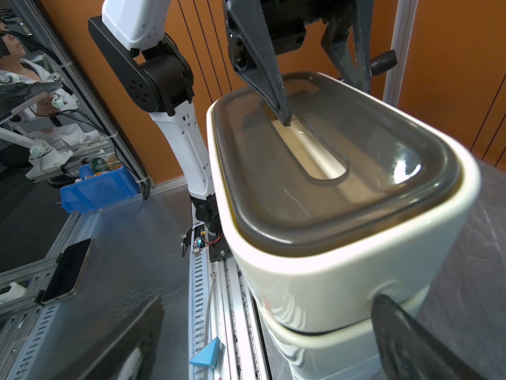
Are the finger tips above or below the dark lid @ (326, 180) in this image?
Below.
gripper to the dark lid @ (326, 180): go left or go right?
Right.
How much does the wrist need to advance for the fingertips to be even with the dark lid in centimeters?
3.6 centimetres.
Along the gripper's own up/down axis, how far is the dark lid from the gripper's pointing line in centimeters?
Up by 4.2 centimetres.
